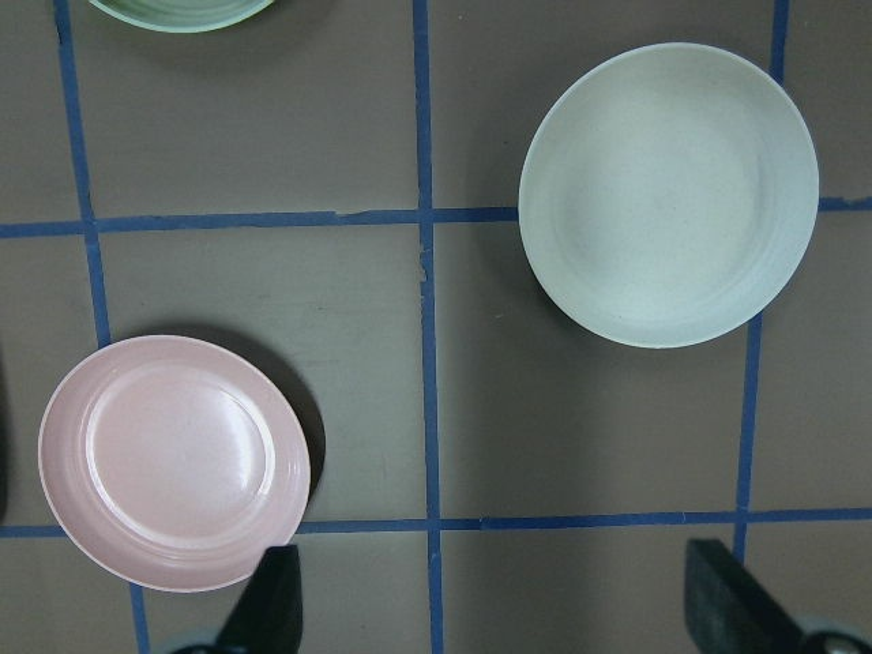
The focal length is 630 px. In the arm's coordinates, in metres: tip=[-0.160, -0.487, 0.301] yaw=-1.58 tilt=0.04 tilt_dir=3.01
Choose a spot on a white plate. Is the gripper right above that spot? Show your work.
White plate: pixel (668, 203)
Going straight down, the gripper lands at: (461, 340)
Error right in the picture ~ 0.147 m
Error up in the picture ~ 0.097 m
Picture right, in the arm's axes = (cos(yaw), sin(yaw)) = (cos(-1.58), sin(-1.58)) = (-0.009, -1.000)
Picture up, in the arm's axes = (-sin(yaw), cos(yaw)) = (1.000, -0.009)
Move = error right * picture right + error up * picture up = 0.147 * (-0.009, -1.000) + 0.097 * (1.000, -0.009) = (0.096, -0.148) m
Target = tip + move = (-0.160, -0.487) + (0.096, -0.148) = (-0.064, -0.635) m
Length of the move = sqrt(0.096**2 + (-0.148)**2) = 0.176 m
Lined up (within 0.02 m)? 0.176 >= 0.02, so no
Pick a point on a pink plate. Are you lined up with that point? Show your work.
Pink plate: pixel (173, 455)
Going straight down, the gripper lands at: (461, 340)
Error right in the picture ~ -0.223 m
Error up in the picture ~ -0.086 m
Picture right, in the arm's axes = (cos(yaw), sin(yaw)) = (cos(-1.58), sin(-1.58)) = (-0.009, -1.000)
Picture up, in the arm's axes = (-sin(yaw), cos(yaw)) = (1.000, -0.009)
Move = error right * picture right + error up * picture up = -0.223 * (-0.009, -1.000) + (-0.086) * (1.000, -0.009) = (-0.084, 0.224) m
Target = tip + move = (-0.160, -0.487) + (-0.084, 0.224) = (-0.244, -0.263) m
Length of the move = sqrt((-0.084)**2 + 0.224**2) = 0.239 m
Lined up (within 0.02 m)? 0.239 >= 0.02, so no
